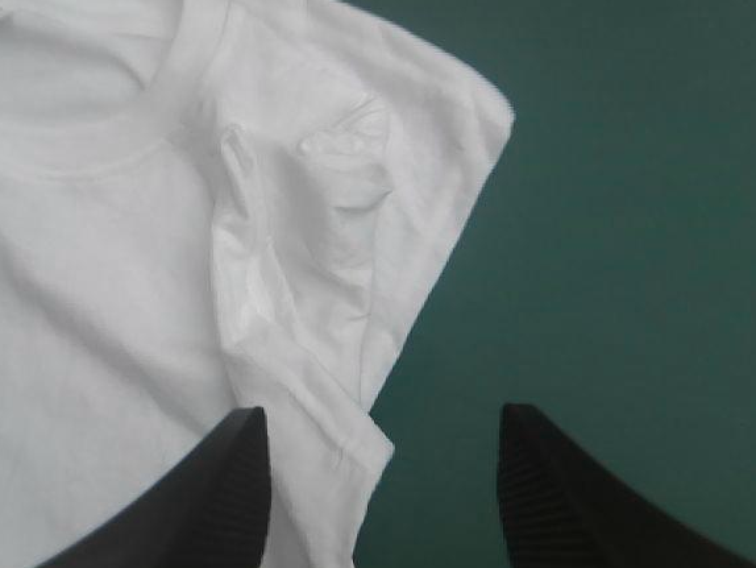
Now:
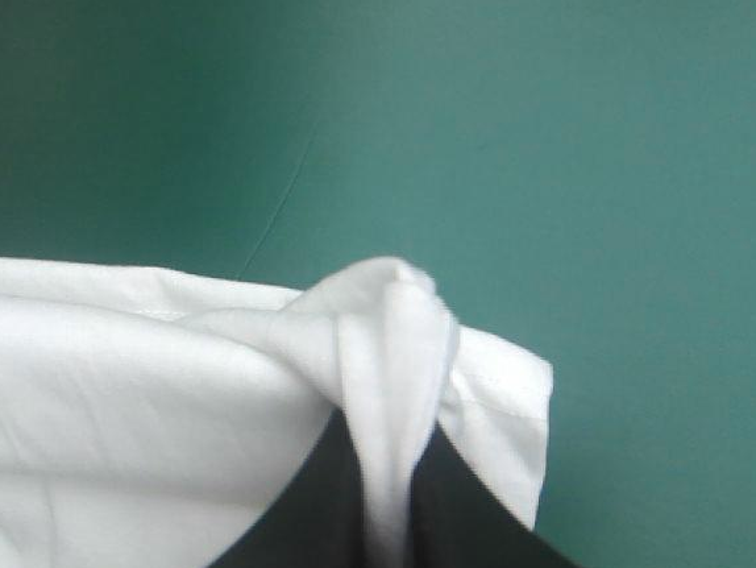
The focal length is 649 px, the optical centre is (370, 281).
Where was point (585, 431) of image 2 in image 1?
[461, 252]
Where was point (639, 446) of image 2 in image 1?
[489, 263]
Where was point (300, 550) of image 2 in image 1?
on the gripper
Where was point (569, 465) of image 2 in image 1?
[449, 269]
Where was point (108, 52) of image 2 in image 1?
out of view
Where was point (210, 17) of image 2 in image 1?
out of view
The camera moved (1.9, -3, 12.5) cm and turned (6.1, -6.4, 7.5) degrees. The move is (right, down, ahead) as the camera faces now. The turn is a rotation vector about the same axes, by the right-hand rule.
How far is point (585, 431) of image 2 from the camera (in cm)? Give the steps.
Same point in image 1: (461, 252)
Lens distortion: small
Corrected for the turn = (461, 252) rotated by (-6.1, 6.4, -7.5) degrees = (536, 304)
Disparity in y = 304 - 431 = -127 px
Pixels from centre = 304 - 281 = 23 px
Depth = (focal length * move down - pixels from centre * move ahead) / disparity = (649 * (-3) - 23 * 12.5) / (-127) = (-1947 - 287.5) / (-127) = -2234.5 / (-127) = 17.6 cm
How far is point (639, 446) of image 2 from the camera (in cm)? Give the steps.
Same point in image 1: (489, 263)
Lens distortion: small
Corrected for the turn = (489, 263) rotated by (-6.1, 6.4, -7.5) degrees = (567, 312)
Disparity in y = 312 - 446 = -134 px
Pixels from centre = 312 - 281 = 31 px
Depth = (focal length * move down - pixels from centre * move ahead) / disparity = (649 * (-3) - 31 * 12.5) / (-134) = (-1947 - 387.5) / (-134) = -2334.5 / (-134) = 17.4 cm
